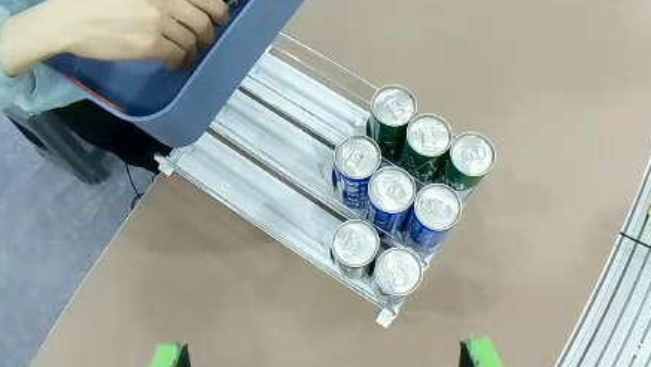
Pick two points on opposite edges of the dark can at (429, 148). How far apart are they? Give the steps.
Physical size ~ 4.8 cm
Endpoints: (404, 143), (446, 152)
Size in pixels = sqrt((446 - 404)**2 + (152 - 143)**2) = 43 px
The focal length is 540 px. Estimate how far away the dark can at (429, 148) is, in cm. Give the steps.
Distance from the camera = focal length * physical size / size in pixels = 540 * 4.8 / 43 = 60.3 cm
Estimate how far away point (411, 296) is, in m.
0.674
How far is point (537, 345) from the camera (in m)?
0.649
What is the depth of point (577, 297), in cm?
66.4
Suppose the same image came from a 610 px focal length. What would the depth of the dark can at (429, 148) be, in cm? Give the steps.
Distance from the camera = focal length * physical size / size in pixels = 610 * 4.8 / 43 = 68.1 cm
